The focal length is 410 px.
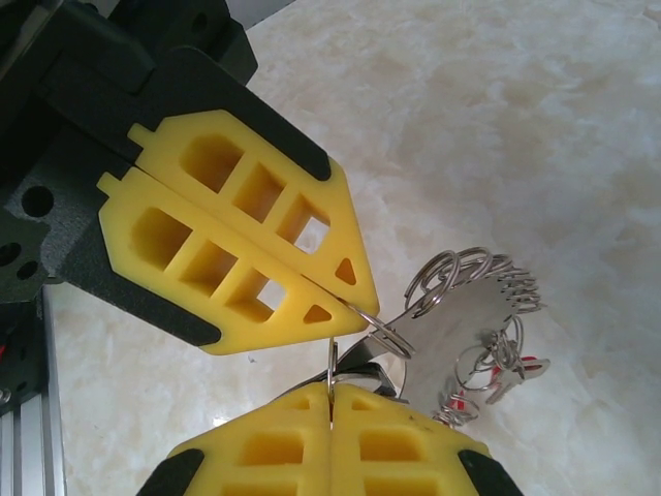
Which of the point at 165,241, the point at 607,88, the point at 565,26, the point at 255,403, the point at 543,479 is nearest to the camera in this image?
the point at 165,241

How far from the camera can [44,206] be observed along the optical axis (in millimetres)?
81

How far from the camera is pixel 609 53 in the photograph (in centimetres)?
36.4

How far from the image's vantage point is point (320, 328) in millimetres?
93

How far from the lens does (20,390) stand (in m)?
0.369

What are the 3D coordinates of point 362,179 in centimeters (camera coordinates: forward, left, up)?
(37.7, -2.9, 6.8)

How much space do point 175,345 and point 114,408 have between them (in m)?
0.070

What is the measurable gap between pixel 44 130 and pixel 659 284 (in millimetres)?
333

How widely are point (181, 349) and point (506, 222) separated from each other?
28.6cm

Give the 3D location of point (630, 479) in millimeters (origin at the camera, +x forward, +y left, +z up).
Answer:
(223, -166, -126)

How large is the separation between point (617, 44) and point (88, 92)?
0.452 metres

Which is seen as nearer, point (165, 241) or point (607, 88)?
point (165, 241)

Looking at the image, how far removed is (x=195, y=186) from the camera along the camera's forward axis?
0.081 meters

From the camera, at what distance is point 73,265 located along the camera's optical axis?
78 millimetres

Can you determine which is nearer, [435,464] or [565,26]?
[435,464]

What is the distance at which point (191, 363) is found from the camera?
1.102 ft

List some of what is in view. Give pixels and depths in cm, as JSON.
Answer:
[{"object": "flat metal tag", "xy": [454, 331], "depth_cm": 12.5}]

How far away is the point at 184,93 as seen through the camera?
0.079 m
